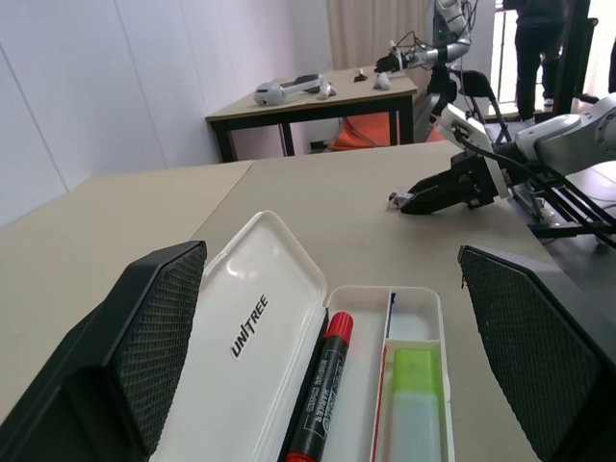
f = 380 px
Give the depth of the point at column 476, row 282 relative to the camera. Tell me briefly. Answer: Around 9.5 centimetres.
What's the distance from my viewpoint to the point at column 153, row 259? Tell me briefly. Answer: 8.1 centimetres from the camera.
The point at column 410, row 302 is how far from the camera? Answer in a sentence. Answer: Its depth is about 31.2 centimetres.
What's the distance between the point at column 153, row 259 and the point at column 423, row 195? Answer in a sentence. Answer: My estimate is 40.2 centimetres.
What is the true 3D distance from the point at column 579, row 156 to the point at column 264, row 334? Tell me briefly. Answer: Roughly 37.1 centimetres in a straight line.
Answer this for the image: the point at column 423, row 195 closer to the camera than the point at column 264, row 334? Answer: No.
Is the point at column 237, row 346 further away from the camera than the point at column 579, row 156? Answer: No.
